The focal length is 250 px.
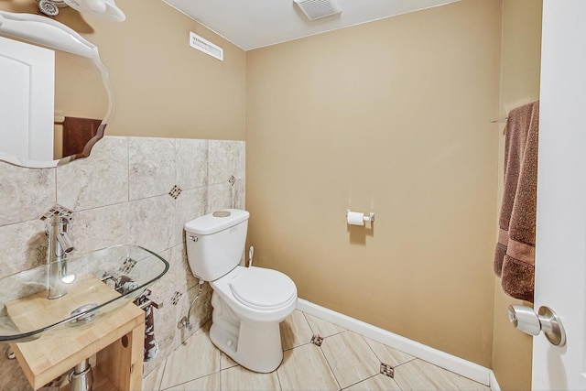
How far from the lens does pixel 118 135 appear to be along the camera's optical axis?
127 centimetres

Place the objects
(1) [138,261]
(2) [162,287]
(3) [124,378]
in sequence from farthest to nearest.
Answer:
1. (2) [162,287]
2. (1) [138,261]
3. (3) [124,378]

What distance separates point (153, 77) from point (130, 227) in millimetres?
836

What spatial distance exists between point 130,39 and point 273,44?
1.02 metres

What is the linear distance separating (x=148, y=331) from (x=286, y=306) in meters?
0.68

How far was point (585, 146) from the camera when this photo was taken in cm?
42

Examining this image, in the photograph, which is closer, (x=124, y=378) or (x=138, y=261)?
(x=124, y=378)

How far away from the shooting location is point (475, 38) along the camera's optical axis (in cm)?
135

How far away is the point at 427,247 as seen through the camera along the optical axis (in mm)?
1560

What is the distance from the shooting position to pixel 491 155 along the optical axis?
1.36m

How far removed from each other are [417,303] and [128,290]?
159 cm

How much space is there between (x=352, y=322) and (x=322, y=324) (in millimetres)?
225

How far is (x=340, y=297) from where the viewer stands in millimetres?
1893

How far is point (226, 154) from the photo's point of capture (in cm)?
196

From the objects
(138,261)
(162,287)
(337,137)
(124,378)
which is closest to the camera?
(124,378)

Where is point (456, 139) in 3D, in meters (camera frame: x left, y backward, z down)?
(-0.92, -1.43, -0.31)

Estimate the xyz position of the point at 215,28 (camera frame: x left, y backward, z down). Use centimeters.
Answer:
(53, -175, -115)

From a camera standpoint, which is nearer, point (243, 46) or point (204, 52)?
point (204, 52)

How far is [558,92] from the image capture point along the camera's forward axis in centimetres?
48

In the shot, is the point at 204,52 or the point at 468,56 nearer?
the point at 468,56

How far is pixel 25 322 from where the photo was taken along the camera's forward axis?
2.77ft

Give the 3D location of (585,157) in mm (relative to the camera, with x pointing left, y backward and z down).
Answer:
(-480, -417, -62)

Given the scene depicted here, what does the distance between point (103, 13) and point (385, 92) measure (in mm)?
1481
